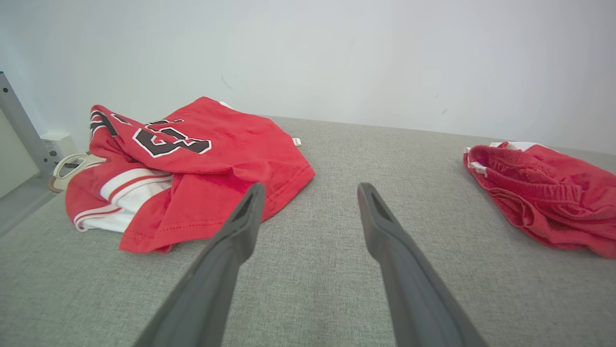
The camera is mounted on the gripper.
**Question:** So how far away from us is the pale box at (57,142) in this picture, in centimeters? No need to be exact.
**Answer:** 68

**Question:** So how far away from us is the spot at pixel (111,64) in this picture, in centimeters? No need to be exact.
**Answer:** 59

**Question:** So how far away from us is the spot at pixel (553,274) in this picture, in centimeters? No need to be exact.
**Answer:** 18

